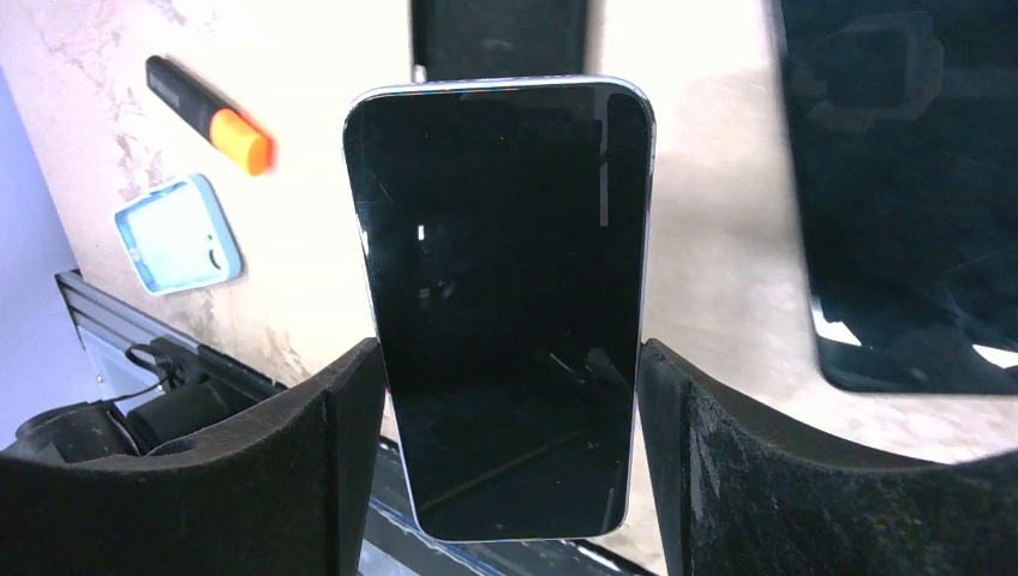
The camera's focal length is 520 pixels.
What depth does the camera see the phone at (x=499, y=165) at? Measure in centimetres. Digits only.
11.7
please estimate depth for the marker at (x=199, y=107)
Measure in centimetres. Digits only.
29.9
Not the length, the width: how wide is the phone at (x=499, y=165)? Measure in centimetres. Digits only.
6.9
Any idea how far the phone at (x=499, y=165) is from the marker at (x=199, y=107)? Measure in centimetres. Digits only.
26.9
